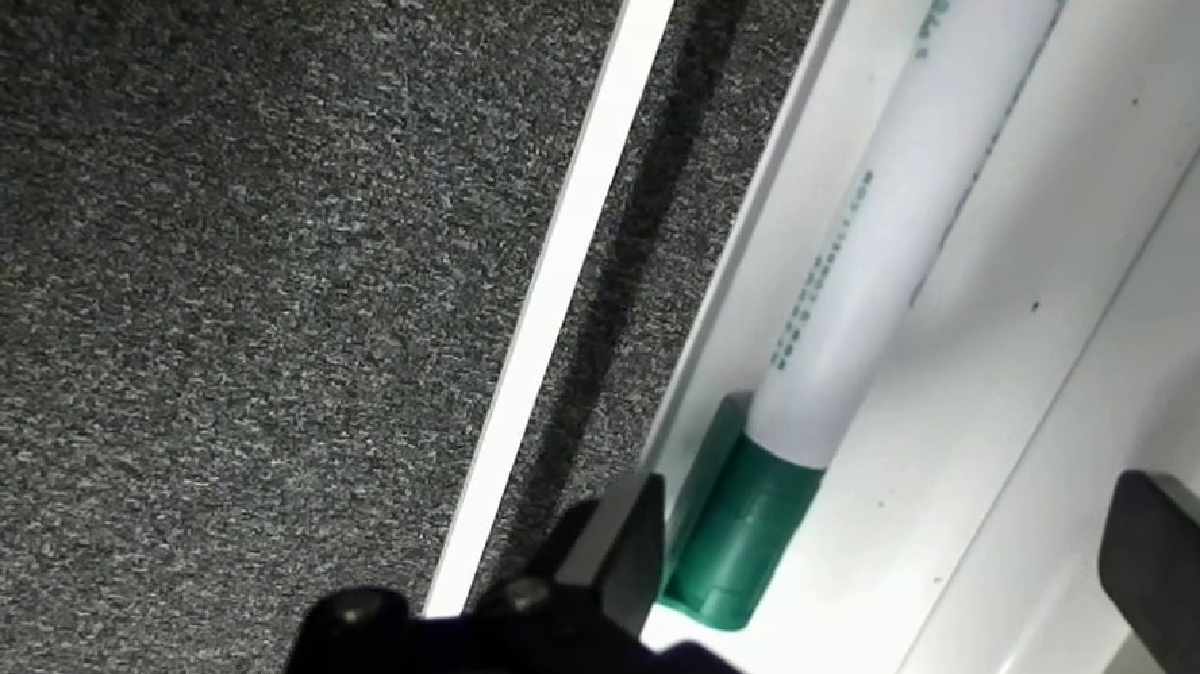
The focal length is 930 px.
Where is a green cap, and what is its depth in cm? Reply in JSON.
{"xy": [747, 526], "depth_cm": 15.7}
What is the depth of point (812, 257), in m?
0.15
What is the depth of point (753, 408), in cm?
15.3
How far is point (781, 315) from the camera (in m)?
0.15
